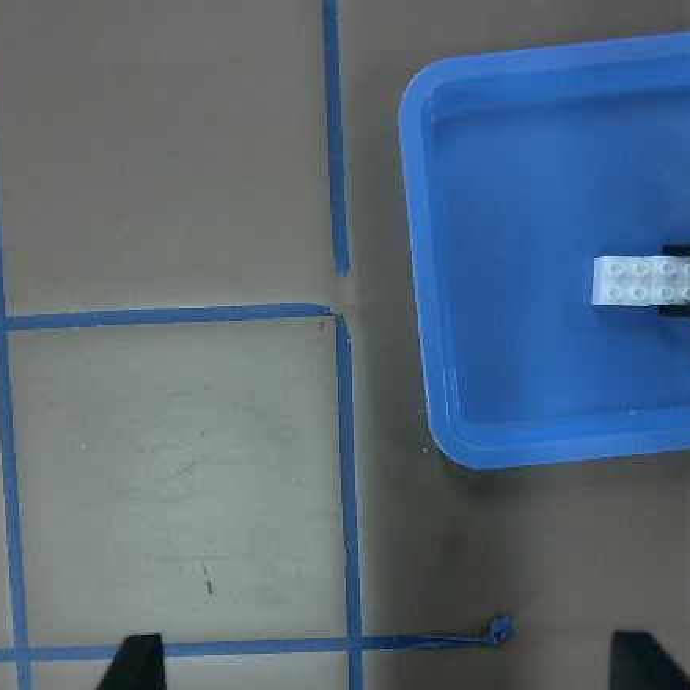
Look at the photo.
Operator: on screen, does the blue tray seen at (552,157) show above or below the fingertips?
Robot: above
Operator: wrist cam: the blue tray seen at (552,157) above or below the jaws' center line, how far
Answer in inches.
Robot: up: 6.8
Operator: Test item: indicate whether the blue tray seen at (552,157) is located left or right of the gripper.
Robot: right
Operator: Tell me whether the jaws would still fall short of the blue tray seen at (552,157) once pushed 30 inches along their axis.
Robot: no
